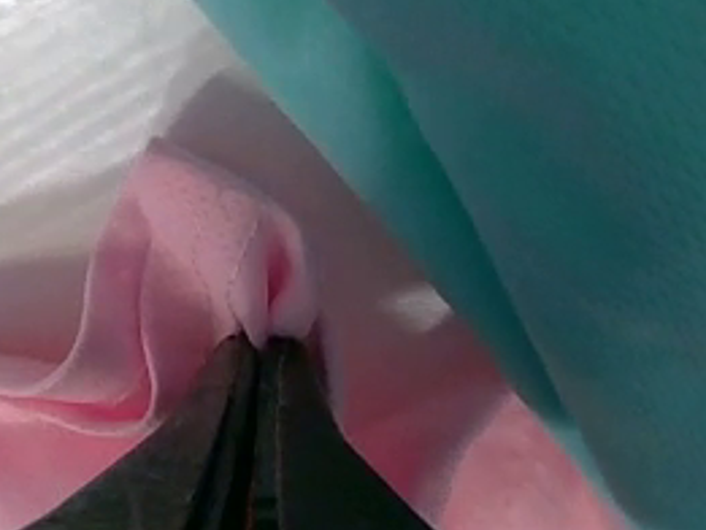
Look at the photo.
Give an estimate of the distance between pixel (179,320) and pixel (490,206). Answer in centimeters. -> around 6.5cm
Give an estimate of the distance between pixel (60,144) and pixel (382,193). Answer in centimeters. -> around 5.0cm
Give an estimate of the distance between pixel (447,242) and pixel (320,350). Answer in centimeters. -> around 3.8cm
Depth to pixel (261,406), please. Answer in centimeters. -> around 11.8cm
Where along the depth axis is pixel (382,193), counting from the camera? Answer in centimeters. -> around 12.4cm
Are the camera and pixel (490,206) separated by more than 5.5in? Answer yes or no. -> no
